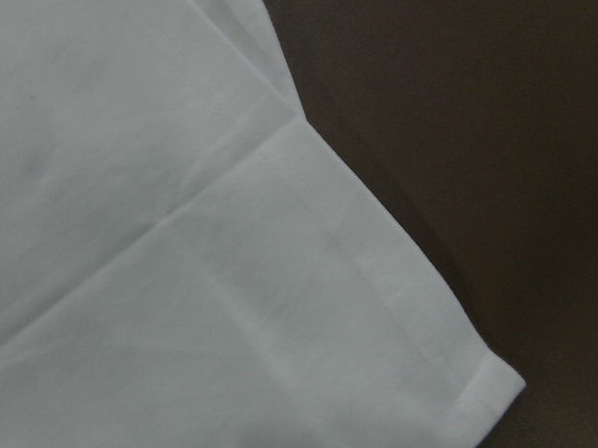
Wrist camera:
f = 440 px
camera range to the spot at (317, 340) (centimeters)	16
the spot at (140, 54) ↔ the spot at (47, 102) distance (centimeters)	4
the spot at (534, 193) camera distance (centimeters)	16
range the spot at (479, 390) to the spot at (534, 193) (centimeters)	7
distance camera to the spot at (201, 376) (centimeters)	16
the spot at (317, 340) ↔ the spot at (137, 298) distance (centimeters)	7
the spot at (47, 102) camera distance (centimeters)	16
